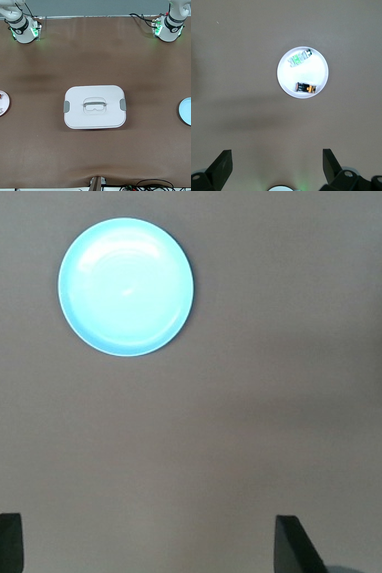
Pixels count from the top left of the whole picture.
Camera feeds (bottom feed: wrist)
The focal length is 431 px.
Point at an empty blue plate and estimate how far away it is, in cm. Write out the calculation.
Location: (127, 288)
Endpoints: (126, 217), (126, 356)
Size in the image = 356 − 217 = 139 px
Real size ≈ 18.5 cm
Distance = focal length × real size / size in the image = 431 × 18.5 / 139 = 57.4 cm
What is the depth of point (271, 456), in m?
0.641
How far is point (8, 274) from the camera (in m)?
0.606
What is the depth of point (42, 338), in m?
0.623
